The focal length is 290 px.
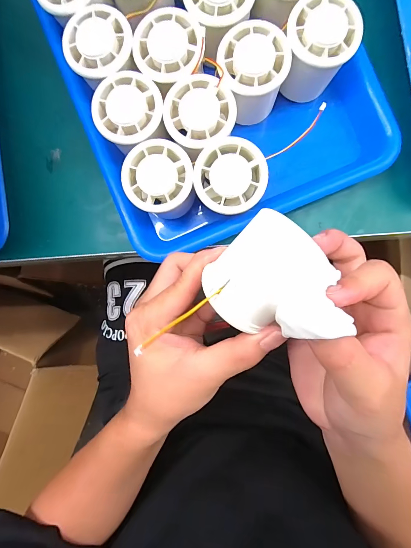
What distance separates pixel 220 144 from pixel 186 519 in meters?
0.322

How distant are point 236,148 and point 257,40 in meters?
0.087

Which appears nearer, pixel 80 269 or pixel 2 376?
pixel 80 269

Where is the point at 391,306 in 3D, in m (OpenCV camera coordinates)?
(0.111, 0.020, 0.172)

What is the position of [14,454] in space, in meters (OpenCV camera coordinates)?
(-0.399, 0.378, 0.604)

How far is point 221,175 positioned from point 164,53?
4.24 inches

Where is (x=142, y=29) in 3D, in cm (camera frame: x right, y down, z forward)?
(-5.1, -19.6, 23.1)

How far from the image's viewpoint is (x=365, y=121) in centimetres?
26.0

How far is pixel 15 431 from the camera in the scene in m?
0.602

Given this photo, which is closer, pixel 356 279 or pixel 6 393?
pixel 356 279

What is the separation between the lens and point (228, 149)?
224 millimetres

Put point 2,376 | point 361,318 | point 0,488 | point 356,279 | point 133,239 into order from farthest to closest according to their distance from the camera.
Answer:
point 2,376
point 0,488
point 133,239
point 361,318
point 356,279

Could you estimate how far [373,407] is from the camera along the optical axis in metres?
0.151

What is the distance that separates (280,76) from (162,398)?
256mm

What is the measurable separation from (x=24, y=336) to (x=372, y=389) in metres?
0.830

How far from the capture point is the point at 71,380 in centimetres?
67.3

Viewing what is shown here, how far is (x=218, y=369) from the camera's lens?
18.1 centimetres

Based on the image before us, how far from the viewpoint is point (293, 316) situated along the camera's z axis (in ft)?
0.480

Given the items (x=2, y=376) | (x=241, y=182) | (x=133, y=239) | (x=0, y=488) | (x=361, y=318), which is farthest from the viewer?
(x=2, y=376)

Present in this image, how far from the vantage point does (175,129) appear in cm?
23.2

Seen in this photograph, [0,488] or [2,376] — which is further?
[2,376]

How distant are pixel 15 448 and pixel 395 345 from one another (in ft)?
2.435

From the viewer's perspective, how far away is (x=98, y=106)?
0.234m
